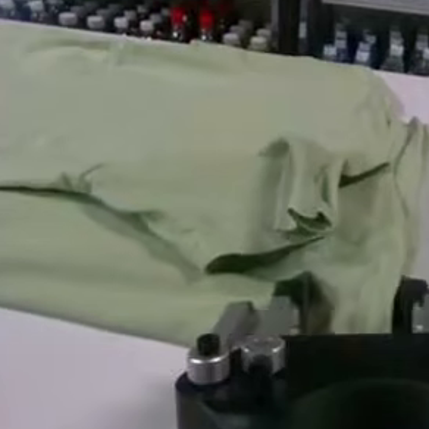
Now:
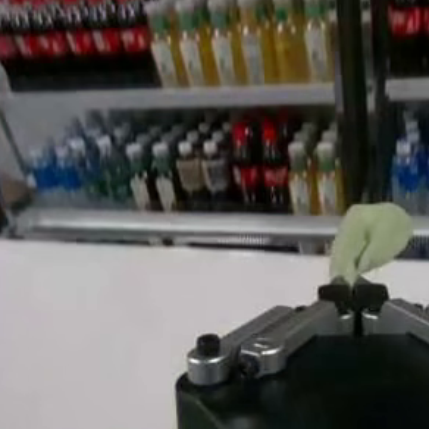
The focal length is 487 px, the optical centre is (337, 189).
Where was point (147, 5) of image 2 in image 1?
out of view
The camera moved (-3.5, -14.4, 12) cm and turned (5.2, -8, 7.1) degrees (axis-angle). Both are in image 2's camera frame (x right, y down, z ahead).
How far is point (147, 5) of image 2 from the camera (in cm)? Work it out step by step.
In image 1: out of view, so can't triangulate
Estimated depth ≈ 106.7 cm
